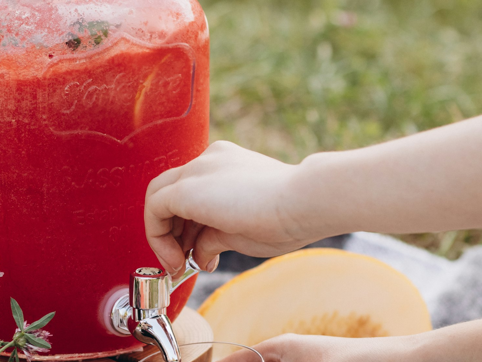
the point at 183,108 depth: 88.0 cm
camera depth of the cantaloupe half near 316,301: 108.7 cm
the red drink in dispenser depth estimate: 83.4 cm
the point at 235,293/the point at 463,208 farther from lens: the point at 235,293
